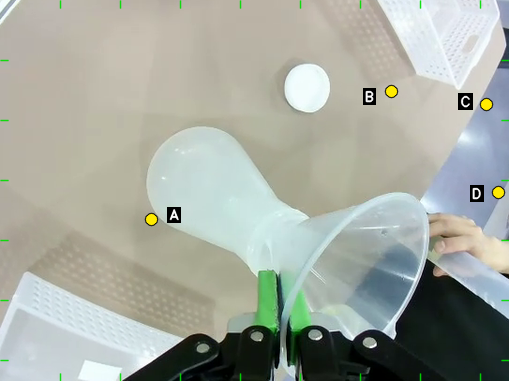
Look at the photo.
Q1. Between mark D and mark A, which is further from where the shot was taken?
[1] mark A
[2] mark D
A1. [2] mark D

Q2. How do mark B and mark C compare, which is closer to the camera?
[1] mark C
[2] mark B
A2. [2] mark B

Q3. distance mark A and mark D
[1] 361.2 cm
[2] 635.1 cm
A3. [1] 361.2 cm

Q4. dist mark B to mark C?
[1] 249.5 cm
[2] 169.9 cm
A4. [1] 249.5 cm

